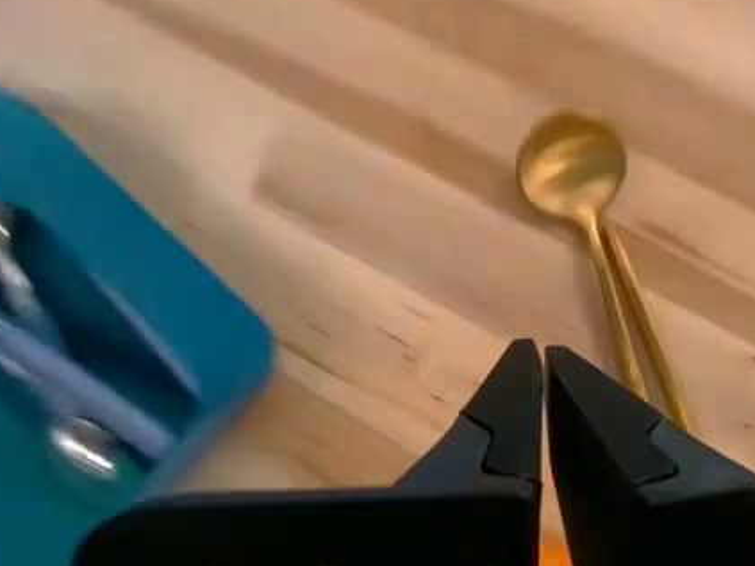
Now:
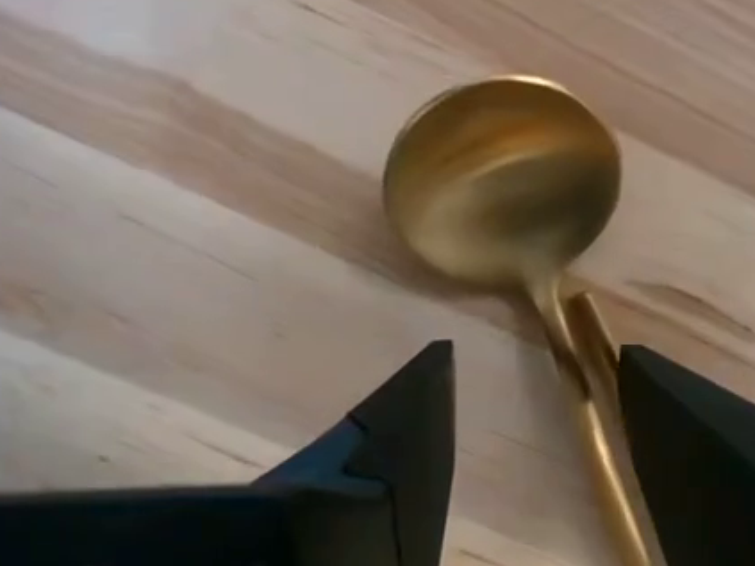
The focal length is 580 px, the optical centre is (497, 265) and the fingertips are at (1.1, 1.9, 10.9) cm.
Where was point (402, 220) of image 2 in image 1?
[524, 184]
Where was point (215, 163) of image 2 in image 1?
[439, 157]
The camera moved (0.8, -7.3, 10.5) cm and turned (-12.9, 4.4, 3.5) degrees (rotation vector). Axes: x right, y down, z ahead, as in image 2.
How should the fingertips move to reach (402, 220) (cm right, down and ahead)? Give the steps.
In image 1: (524, 184)
Lens distortion: small
With the camera's turn undone = (524, 184) rotated by (12.9, -4.4, -3.5) degrees = (470, 44)
Parallax in y = 44 - 220 = -176 px
Pixels from centre = 44 - 265 = -221 px
Depth = (focal length * move down - pixels from centre * move ahead) / parallax = (580 * (-7.3) - (-221) * 10.5) / (-176) = (-4234 - (-2320.5)) / (-176) = -1913.5 / (-176) = 10.9 cm
Right of the camera = (x - centre x) * depth / focal length = (402 - 497) * 10.9 / 580 = -1.8 cm
Down from the camera = (y - centre y) * depth / focal length = (220 - 265) * 10.9 / 580 = -0.8 cm
From the fingertips = (right, down, depth) - fingertips = (-1.8, -0.8, 10.9) - (1.1, 1.9, 10.9) = (-2.9, -2.7, 0.0) cm
Between the fingers? no
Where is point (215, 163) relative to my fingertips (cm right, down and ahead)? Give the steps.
In image 1: (439, 157)
Lens distortion: small
With the camera's turn undone = (439, 157) rotated by (12.9, -4.4, -3.5) degrees = (376, 17)
Parallax in x = 376 - 215 = 161 px
Pixels from centre = 376 - 497 = -121 px
Depth = (focal length * move right - pixels from centre * move ahead) / parallax = (580 * 0.8 - (-121) * 10.5) / 161 = (464 - (-1270.5)) / 161 = 1734.5 / 161 = 10.8 cm
Right of the camera = (x - centre x) * depth / focal length = (215 - 497) * 10.8 / 580 = -5.3 cm
Down from the camera = (y - centre y) * depth / focal length = (163 - 265) * 10.8 / 580 = -1.9 cm
From the fingertips = (right, down, depth) - fingertips = (-5.3, -1.9, 10.8) - (1.1, 1.9, 10.9) = (-6.4, -3.8, -0.1) cm
Between the fingers? no
